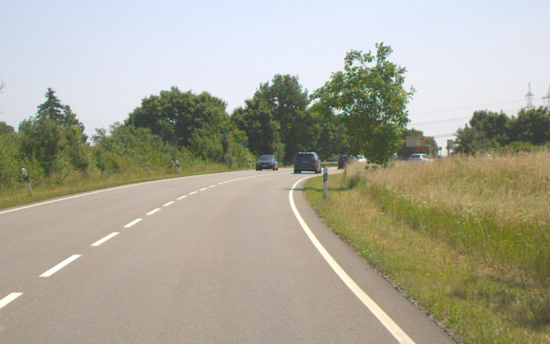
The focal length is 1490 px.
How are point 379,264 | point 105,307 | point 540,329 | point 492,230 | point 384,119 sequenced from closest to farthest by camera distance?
1. point 540,329
2. point 105,307
3. point 379,264
4. point 492,230
5. point 384,119

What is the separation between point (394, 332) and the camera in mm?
12498

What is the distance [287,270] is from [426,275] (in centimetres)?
181

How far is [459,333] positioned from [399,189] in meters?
27.4

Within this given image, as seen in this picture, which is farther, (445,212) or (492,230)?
(445,212)

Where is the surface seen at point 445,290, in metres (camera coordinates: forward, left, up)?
(16.21, -1.85, -1.28)

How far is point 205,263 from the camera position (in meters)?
19.6

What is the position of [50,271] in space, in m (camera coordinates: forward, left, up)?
(18.27, 2.78, -1.22)

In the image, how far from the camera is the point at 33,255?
67.7 ft

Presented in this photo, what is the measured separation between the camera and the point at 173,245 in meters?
23.4

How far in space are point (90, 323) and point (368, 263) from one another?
25.2ft

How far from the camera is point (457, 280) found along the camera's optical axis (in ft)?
59.0

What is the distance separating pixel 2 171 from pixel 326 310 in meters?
40.8

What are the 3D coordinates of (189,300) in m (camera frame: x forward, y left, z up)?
(14.90, 0.86, -1.28)

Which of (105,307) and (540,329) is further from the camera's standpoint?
(105,307)

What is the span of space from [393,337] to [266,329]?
1.14m

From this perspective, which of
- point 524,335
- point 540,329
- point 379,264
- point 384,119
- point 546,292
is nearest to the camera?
point 524,335

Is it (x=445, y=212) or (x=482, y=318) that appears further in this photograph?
(x=445, y=212)

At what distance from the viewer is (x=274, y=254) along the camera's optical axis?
21598 millimetres

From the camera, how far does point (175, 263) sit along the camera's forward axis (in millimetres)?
19493

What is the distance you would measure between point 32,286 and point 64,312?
9.04 feet

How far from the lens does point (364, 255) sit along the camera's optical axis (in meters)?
21.6

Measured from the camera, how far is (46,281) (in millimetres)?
16855
